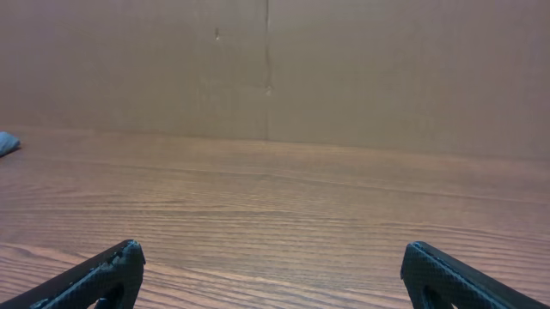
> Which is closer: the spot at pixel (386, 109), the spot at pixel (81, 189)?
the spot at pixel (81, 189)
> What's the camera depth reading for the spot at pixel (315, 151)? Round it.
0.59 m
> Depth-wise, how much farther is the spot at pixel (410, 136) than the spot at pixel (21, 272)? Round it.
0.27 m
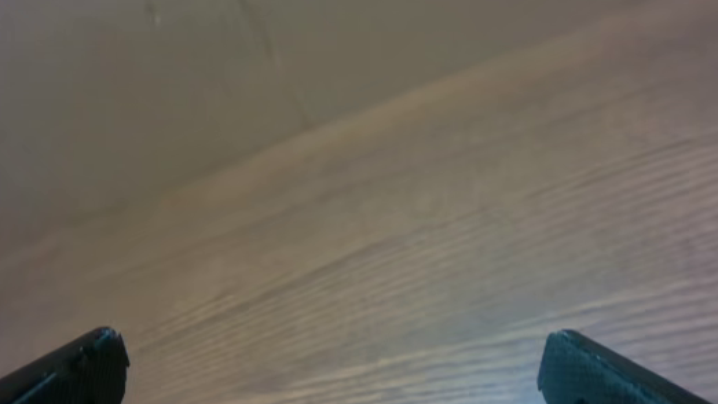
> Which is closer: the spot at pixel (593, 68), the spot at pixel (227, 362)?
the spot at pixel (227, 362)
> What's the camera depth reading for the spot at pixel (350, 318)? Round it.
0.38 m
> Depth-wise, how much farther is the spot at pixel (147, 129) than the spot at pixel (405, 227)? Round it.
0.17 m
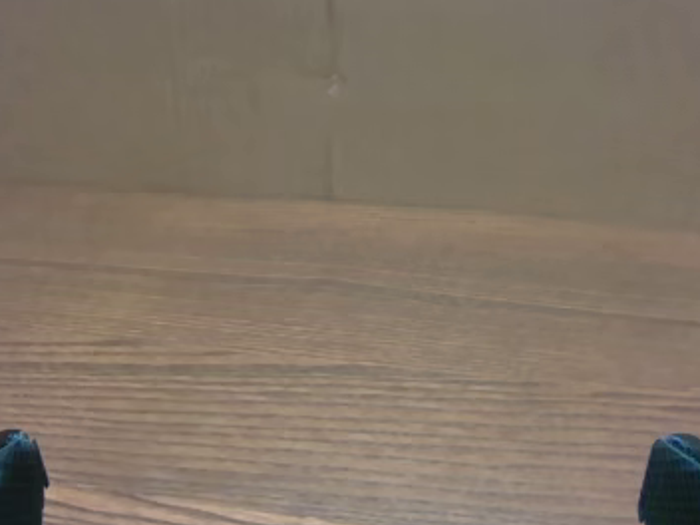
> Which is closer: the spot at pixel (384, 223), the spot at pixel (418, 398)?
the spot at pixel (418, 398)
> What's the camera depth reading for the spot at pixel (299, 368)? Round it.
0.41 m
